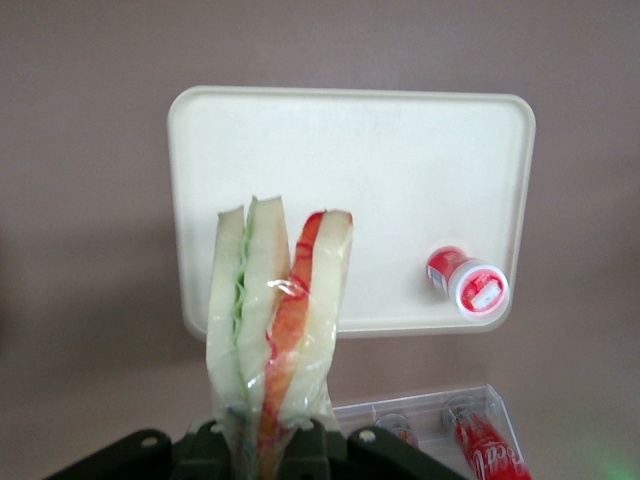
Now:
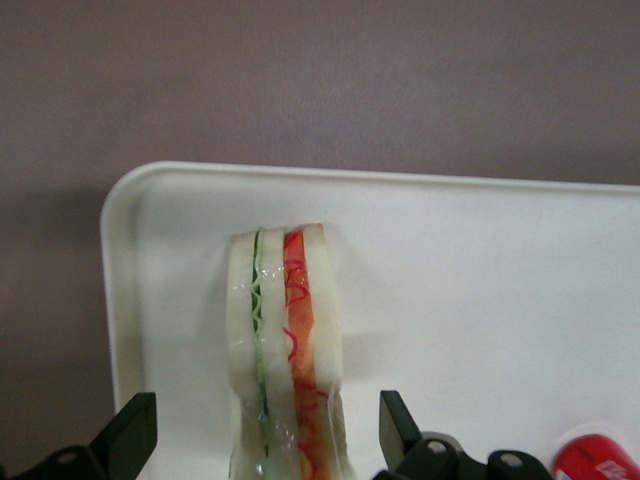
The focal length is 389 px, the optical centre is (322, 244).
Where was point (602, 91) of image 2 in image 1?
[428, 47]
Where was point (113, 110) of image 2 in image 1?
[173, 67]
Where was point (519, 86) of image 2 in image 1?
[382, 46]
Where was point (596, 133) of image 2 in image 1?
[428, 70]
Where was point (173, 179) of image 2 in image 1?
[204, 102]
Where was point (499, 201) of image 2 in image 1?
[377, 109]
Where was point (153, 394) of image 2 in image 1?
on the gripper
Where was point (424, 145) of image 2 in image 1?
[334, 80]
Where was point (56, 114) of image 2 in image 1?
[145, 71]
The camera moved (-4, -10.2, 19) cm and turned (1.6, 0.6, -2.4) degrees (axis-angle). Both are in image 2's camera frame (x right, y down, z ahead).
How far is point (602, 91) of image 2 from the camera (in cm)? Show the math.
Same point in image 1: (428, 47)
Lens distortion: small
Corrected for the turn = (428, 47) rotated by (-1.6, -0.6, 2.4) degrees = (430, 65)
Disparity in x = 430 - 602 = -172 px
Pixels from centre = 430 - 322 = 108 px
Depth = (focal length * move right - pixels from centre * move ahead) / disparity = (389 * (-4) - 108 * 19) / (-172) = (-1556 - 2052) / (-172) = -3608 / (-172) = 21.0 cm
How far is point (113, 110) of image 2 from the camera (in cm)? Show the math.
Same point in image 1: (173, 67)
Lens distortion: small
Corrected for the turn = (173, 67) rotated by (-1.6, -0.6, 2.4) degrees = (177, 73)
Disparity in x = 177 - 113 = 64 px
Pixels from centre = 177 - 322 = -145 px
Depth = (focal length * move right - pixels from centre * move ahead) / disparity = (389 * (-4) - (-145) * 19) / 64 = (-1556 - (-2755)) / 64 = 1199 / 64 = 18.7 cm
